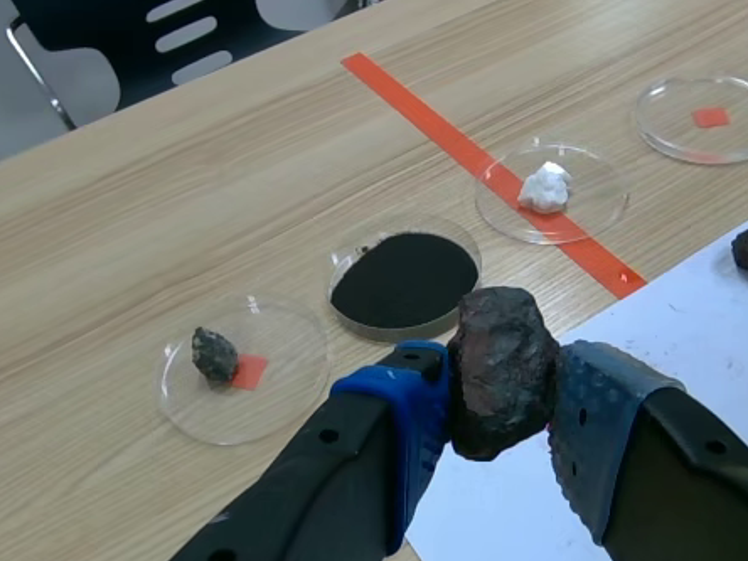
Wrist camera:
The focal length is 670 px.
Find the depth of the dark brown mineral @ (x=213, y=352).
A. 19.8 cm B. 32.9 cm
B
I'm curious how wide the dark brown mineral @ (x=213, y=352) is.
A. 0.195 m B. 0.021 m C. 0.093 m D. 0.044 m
B
